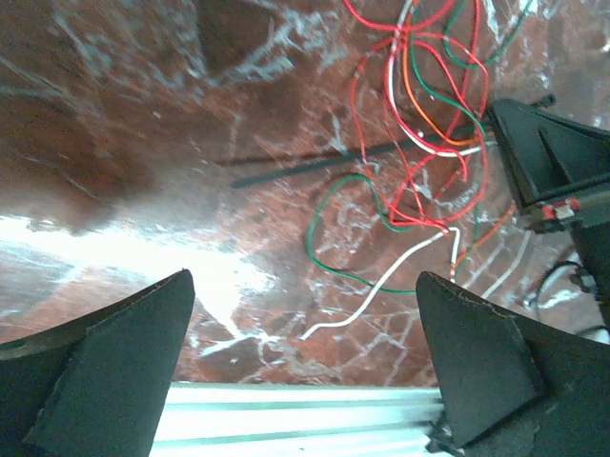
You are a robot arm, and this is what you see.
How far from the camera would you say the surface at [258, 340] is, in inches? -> 9.8
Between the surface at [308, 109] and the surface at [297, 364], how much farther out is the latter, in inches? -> 2.8
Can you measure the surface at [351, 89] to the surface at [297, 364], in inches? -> 7.6
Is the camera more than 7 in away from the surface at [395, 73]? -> yes
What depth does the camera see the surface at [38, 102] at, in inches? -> 5.8
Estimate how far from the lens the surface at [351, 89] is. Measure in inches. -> 8.4
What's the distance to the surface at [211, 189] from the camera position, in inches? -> 7.7
